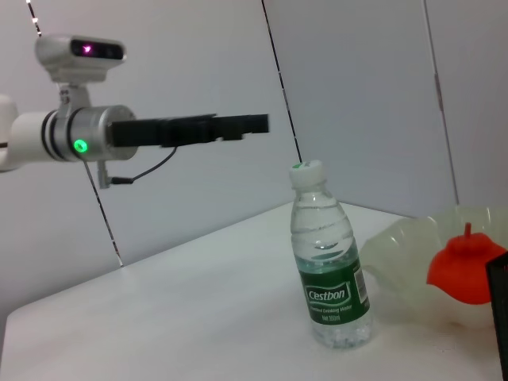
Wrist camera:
To help a person at the camera spot the red fruit at column 457, row 271, should I tell them it's left or right of the bottle at column 325, row 250?
Answer: right
If a visual-servo error is the red fruit at column 457, row 271's pixel position minus the bottle at column 325, row 250's, does the x part of that error point left or right?
Answer: right
